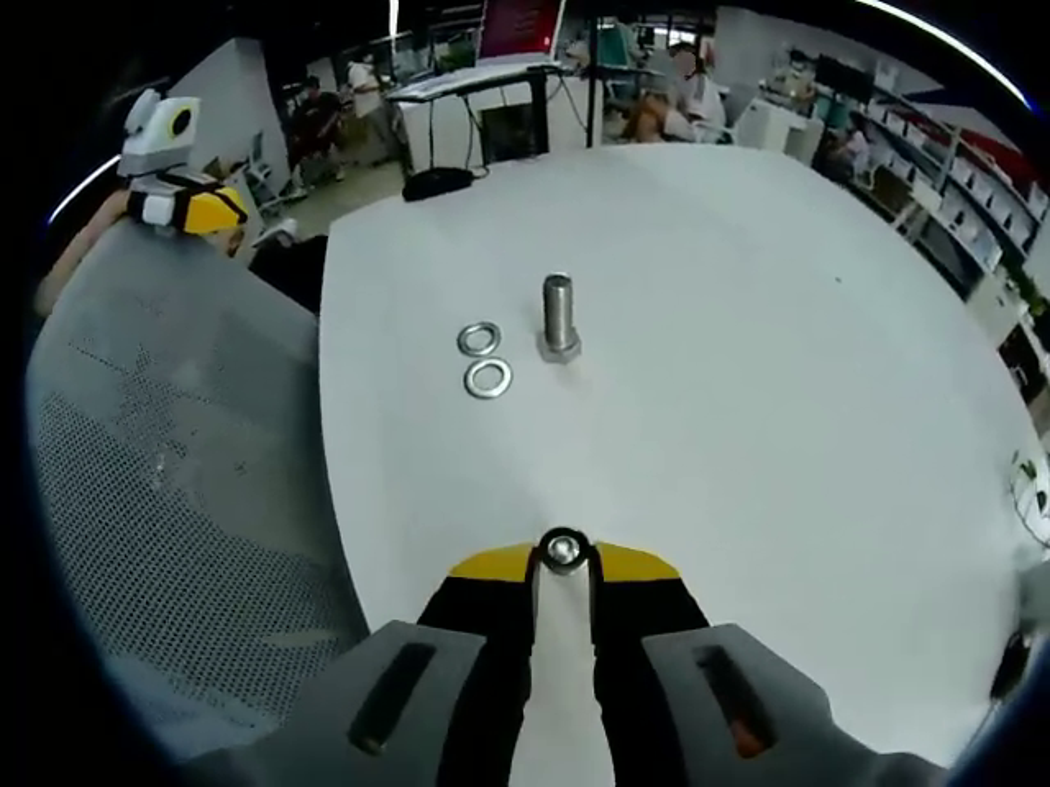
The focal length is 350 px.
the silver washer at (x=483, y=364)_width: 3 centimeters.
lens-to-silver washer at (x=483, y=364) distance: 26 centimeters.
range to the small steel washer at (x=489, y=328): 28 centimeters.
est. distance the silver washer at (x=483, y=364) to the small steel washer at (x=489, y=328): 4 centimeters.
